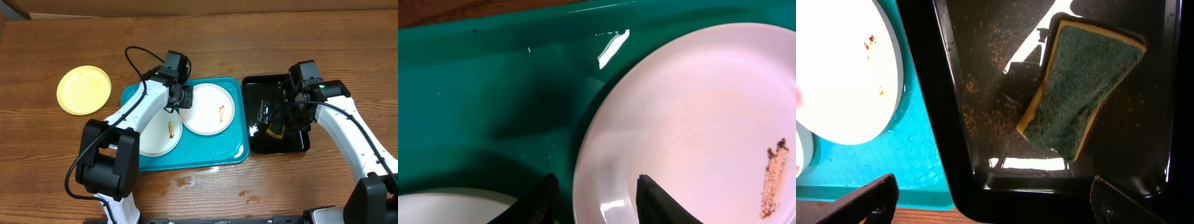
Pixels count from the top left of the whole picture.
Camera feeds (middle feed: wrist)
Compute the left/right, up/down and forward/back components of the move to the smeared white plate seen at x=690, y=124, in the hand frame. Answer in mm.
61 mm right / 8 mm up / 43 mm forward.
